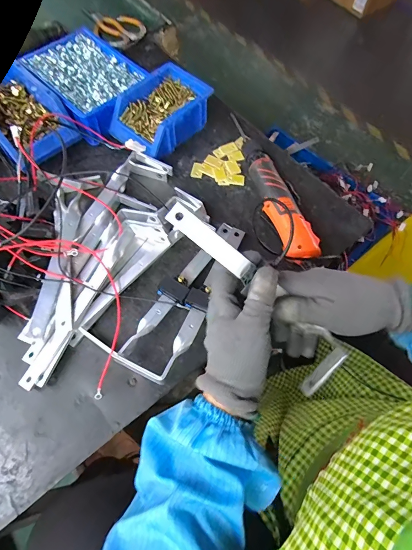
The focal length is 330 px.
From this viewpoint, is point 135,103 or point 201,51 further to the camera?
point 201,51

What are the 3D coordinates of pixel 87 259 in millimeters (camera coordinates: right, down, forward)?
(-167, -21, 471)

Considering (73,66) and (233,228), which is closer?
(233,228)

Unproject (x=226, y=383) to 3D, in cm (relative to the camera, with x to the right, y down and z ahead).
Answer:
(1.8, 9.4, 29.0)

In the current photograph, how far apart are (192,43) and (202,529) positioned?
2196 millimetres

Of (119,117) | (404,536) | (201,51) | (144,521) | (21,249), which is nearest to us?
(404,536)

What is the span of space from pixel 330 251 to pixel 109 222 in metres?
0.330

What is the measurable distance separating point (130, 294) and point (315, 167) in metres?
1.103

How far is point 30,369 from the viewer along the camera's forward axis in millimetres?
406

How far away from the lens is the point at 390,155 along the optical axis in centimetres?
160.0

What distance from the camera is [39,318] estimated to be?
16.64 inches

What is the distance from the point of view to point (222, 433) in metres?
0.272

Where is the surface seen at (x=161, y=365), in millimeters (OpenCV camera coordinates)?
(-55, 112, 415)

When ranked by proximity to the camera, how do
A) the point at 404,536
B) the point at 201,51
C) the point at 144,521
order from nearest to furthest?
the point at 404,536, the point at 144,521, the point at 201,51

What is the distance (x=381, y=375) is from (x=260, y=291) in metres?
0.363

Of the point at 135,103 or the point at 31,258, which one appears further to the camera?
the point at 135,103

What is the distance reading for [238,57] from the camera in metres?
1.952

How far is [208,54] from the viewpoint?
1902 mm

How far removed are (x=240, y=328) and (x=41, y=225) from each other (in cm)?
33.8

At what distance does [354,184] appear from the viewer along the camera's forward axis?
123.3 cm

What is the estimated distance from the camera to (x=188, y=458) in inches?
11.00

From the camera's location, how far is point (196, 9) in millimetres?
2233

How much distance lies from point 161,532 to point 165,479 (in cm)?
3.4
